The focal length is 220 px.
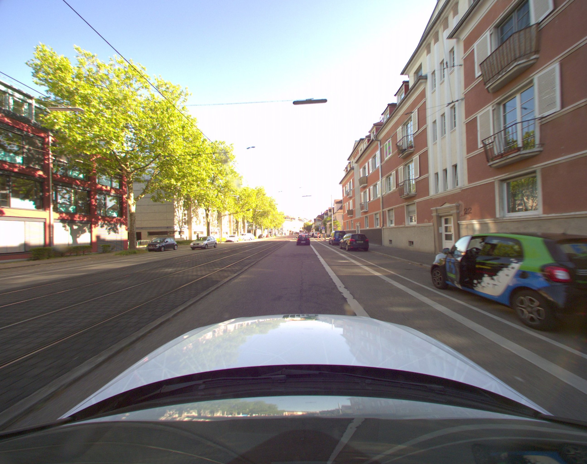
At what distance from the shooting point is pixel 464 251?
553 centimetres

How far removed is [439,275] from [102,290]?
354 inches

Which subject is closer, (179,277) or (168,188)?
(179,277)

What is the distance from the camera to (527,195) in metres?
8.49

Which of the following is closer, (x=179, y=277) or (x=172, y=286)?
(x=172, y=286)

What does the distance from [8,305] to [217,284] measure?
4183mm

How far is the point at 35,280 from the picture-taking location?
810cm

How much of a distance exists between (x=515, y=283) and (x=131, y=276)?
10.3 m

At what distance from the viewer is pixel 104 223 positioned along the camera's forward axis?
75.0ft

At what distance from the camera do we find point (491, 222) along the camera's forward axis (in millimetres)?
9320

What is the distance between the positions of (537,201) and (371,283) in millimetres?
6577

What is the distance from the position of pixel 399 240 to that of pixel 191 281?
1637cm

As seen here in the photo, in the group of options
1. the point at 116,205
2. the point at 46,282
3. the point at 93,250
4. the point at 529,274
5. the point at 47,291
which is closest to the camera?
the point at 529,274

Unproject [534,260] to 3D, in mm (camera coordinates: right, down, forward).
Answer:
(3863, 485, 3581)

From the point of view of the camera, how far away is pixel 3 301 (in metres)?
4.95

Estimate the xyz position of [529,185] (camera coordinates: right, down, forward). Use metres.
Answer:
(8.90, -1.71, 8.42)

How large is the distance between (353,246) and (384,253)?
118 inches

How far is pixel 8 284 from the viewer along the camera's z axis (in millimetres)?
7506

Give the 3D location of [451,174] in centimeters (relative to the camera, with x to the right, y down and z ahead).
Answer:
(826, -299, 1180)

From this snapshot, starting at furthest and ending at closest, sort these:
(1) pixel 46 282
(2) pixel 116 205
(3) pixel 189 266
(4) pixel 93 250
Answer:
(2) pixel 116 205 → (4) pixel 93 250 → (3) pixel 189 266 → (1) pixel 46 282

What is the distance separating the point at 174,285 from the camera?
6195 millimetres

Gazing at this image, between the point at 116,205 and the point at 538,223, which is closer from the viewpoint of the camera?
the point at 538,223

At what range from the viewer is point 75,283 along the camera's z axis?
6770mm
